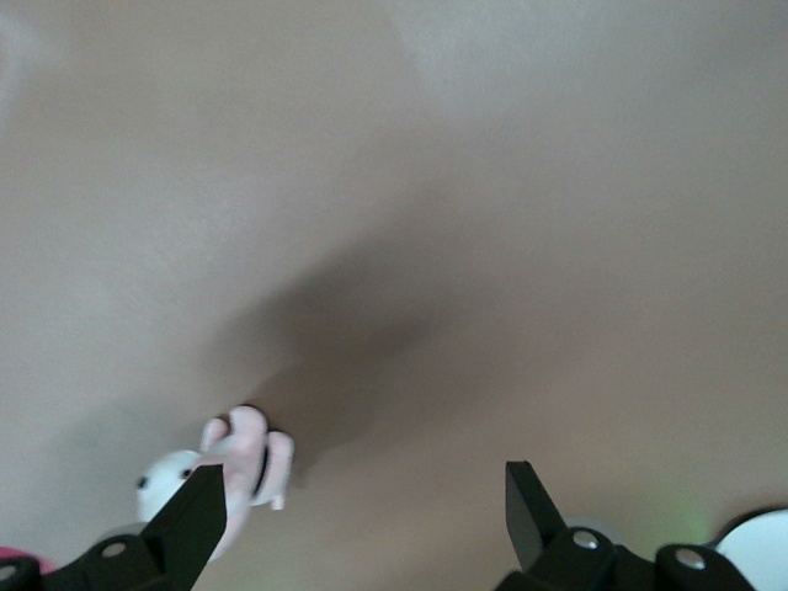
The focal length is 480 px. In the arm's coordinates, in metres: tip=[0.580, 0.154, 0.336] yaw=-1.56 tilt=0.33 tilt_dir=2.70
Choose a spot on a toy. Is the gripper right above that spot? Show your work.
Toy: pixel (255, 454)
Going straight down, the gripper lands at: (432, 223)
Gap right in the image ~ -0.195 m
Gap up in the image ~ -0.266 m
Image right, in the arm's axes = (cos(yaw), sin(yaw)) = (cos(-1.56), sin(-1.56)) = (0.011, -1.000)
Image up, in the arm's axes = (-sin(yaw), cos(yaw)) = (1.000, 0.011)
Move = gap right * image right + gap up * image up = -0.195 * (0.011, -1.000) + (-0.266) * (1.000, 0.011) = (-0.268, 0.192) m
Target = tip + move = (0.580, 0.154) + (-0.268, 0.192) = (0.312, 0.346) m
Distance to move = sqrt((-0.268)**2 + 0.192**2) = 0.330 m
Lined up (within 0.02 m)? 0.330 >= 0.02, so no
